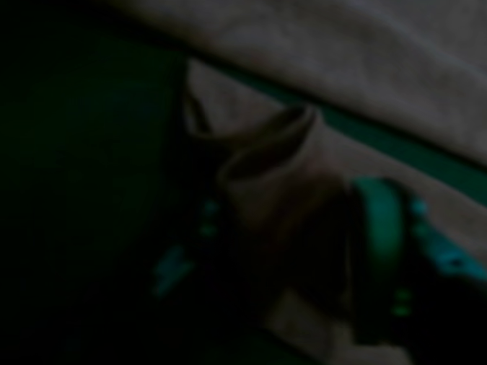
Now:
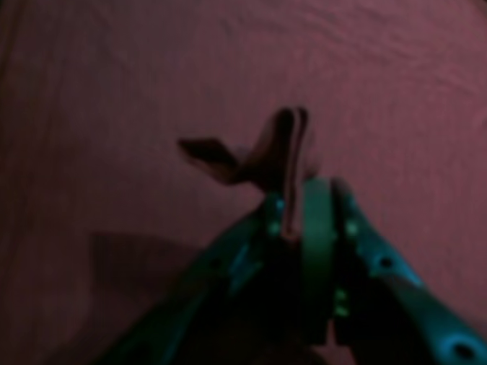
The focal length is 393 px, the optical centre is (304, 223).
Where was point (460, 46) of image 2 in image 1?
out of view
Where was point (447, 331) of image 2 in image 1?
on the gripper
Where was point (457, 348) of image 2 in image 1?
on the gripper
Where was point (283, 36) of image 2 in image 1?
out of view
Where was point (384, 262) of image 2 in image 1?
on the gripper
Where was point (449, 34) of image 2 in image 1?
out of view
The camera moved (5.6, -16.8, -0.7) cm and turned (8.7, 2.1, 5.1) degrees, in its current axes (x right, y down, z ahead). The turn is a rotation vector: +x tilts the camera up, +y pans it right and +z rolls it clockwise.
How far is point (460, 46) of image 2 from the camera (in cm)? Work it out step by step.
In image 1: out of view, so can't triangulate
Estimated depth ≈ 36.8 cm
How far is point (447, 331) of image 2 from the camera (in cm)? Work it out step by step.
In image 1: it moves with the camera, so can't triangulate
Estimated depth ≈ 6.5 cm
